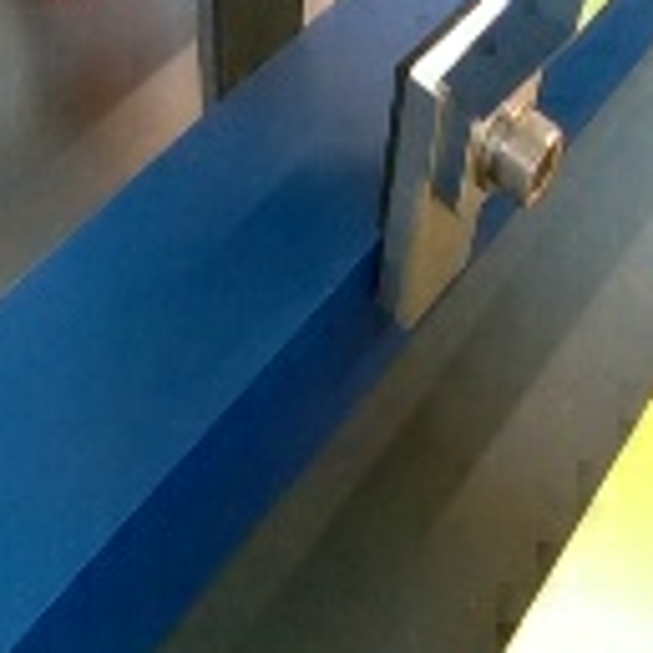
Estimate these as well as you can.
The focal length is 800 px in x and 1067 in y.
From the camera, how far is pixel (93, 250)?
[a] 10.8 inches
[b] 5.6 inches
[b]
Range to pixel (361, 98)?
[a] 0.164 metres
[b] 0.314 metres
[a]
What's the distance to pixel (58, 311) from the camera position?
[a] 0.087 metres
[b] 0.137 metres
[b]
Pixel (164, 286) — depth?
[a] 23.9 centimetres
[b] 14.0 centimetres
[b]
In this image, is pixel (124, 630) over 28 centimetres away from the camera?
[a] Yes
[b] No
[b]
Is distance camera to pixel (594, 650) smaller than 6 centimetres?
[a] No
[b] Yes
[a]
